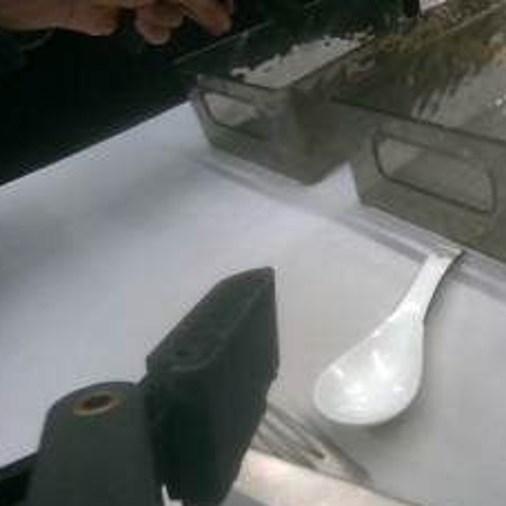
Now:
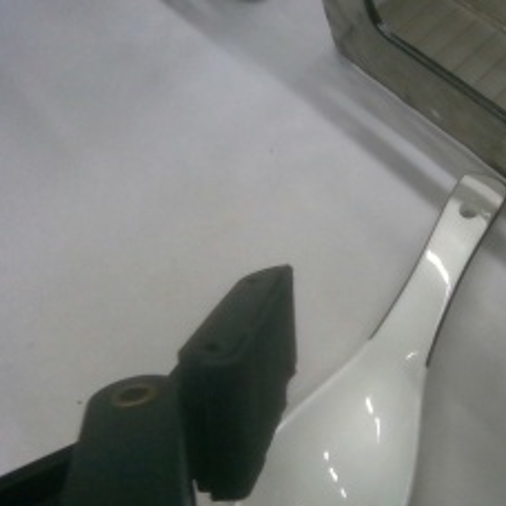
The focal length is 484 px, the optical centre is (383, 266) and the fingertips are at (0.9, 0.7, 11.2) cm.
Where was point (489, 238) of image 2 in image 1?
[455, 272]
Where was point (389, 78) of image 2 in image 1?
[390, 206]
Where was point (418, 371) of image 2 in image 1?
[419, 327]
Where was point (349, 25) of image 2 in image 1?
[368, 180]
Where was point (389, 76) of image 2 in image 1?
[389, 204]
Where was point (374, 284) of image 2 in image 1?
[388, 302]
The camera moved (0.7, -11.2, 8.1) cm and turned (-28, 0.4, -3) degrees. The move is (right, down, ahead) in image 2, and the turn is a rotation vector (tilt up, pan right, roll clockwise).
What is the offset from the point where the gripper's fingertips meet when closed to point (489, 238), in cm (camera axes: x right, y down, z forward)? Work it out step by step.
Match in image 1: (455, 272)
Lens distortion: small
Corrected for the turn = (455, 272) rotated by (28, -0.4, 3) degrees = (466, 21)
Disparity in y = 21 - 238 = -217 px
Pixels from centre = 21 - 266 = -245 px
Depth = (focal length * move down - pixels from centre * move ahead) / disparity = (484 * (-11.2) - (-245) * 8.1) / (-217) = (-5420.8 - (-1984.5)) / (-217) = -3436.3 / (-217) = 15.8 cm
Right of the camera = (x - centre x) * depth / focal length = (489 - 383) * 15.8 / 484 = 3.5 cm
Down from the camera = (y - centre y) * depth / focal length = (238 - 266) * 15.8 / 484 = -0.9 cm
Offset = (right, down, depth) - fingertips = (3.5, -0.9, 15.8) - (0.9, 0.7, 11.2) = (2.6, -1.6, 4.6) cm
Between the fingers? no
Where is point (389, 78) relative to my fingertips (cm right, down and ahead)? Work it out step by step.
Match in image 1: (390, 206)
Lens distortion: small
Corrected for the turn = (390, 206) rotated by (28, -0.4, 3) degrees = (399, -73)
Disparity in y = -73 - 78 = -151 px
Pixels from centre = -73 - 266 = -339 px
Depth = (focal length * move down - pixels from centre * move ahead) / disparity = (484 * (-11.2) - (-339) * 8.1) / (-151) = (-5420.8 - (-2745.9)) / (-151) = -2674.9 / (-151) = 17.7 cm
Right of the camera = (x - centre x) * depth / focal length = (389 - 383) * 17.7 / 484 = 0.2 cm
Down from the camera = (y - centre y) * depth / focal length = (78 - 266) * 17.7 / 484 = -6.9 cm
Offset = (right, down, depth) - fingertips = (0.2, -6.9, 17.7) - (0.9, 0.7, 11.2) = (-0.7, -7.6, 6.5) cm
Between the fingers? no
